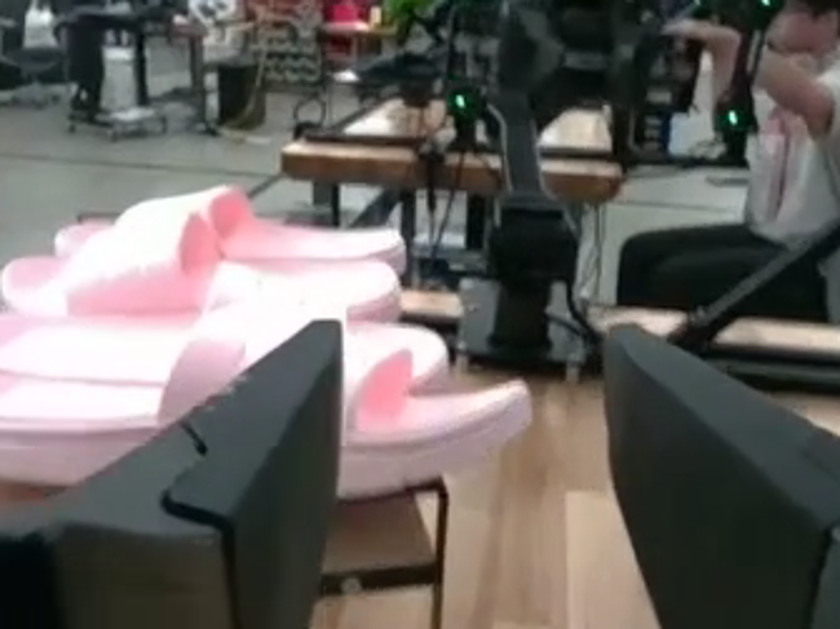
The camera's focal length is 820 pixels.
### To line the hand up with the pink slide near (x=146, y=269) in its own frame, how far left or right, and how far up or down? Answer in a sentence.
To center the pink slide near (x=146, y=269) on the tool axis, the gripper moves 16.6 centimetres to the left and 13.3 centimetres down.

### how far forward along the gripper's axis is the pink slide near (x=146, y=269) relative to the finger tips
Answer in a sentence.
Ignoring sideways offset, the pink slide near (x=146, y=269) is ahead of the fingertips along the gripper's axis by 34.0 centimetres.

